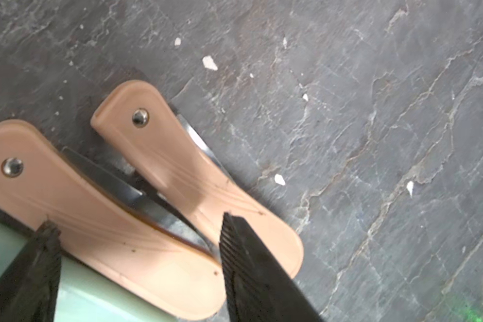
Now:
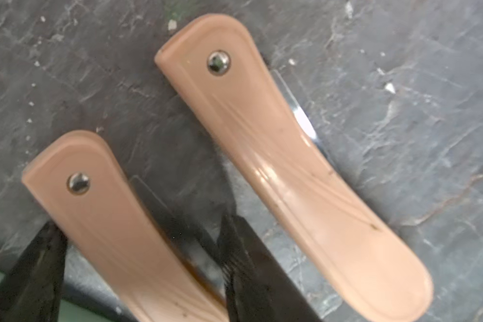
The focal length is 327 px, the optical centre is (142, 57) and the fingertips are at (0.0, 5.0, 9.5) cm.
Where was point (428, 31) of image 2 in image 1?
[325, 61]
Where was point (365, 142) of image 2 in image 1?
[291, 134]
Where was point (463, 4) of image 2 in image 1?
[341, 46]
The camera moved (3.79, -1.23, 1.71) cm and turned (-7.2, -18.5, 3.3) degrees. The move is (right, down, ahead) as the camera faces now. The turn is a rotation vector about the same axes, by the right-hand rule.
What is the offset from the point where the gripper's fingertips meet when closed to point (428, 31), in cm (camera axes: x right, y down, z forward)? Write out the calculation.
In image 1: (325, 61)
Lens distortion: small
Without the rotation = (325, 61) rotated by (7.2, 18.5, -3.3) degrees = (504, -3)
Parallax in x = 504 - 428 = 76 px
Pixels from centre = 504 - 142 = 362 px
Depth = (focal length · move right - pixels from centre · move ahead) / parallax = (327 · 3.79 - 362 · 1.71) / 76 = (1239.33 - 619.02) / 76 = 620.31 / 76 = 8.2 cm
Right of the camera = (x - centre x) · depth / focal length = (428 - 142) · 8.2 / 327 = 7.2 cm
Down from the camera = (y - centre y) · depth / focal length = (31 - 57) · 8.2 / 327 = -0.7 cm
Offset = (right, down, depth) - fingertips = (7.2, -0.7, 8.2) - (0.0, 5.0, 9.5) = (7.2, -5.7, -1.3) cm
Would closing now pinch that exact spot? no
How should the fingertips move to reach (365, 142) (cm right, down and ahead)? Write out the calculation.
In image 1: (291, 134)
Lens distortion: small
Without the rotation = (291, 134) rotated by (7.2, 18.5, -3.3) degrees = (445, 91)
Parallax in x = 445 - 365 = 80 px
Pixels from centre = 445 - 142 = 303 px
Depth = (focal length · move right - pixels from centre · move ahead) / parallax = (327 · 3.79 - 303 · 1.71) / 80 = (1239.33 - 518.13) / 80 = 721.2 / 80 = 9.0 cm
Right of the camera ≈ 6.2 cm
Down from the camera ≈ 2.2 cm
Offset = (right, down, depth) - fingertips = (6.2, 2.2, 9.0) - (0.0, 5.0, 9.5) = (6.2, -2.8, -0.5) cm
Would closing now pinch that exact spot? no
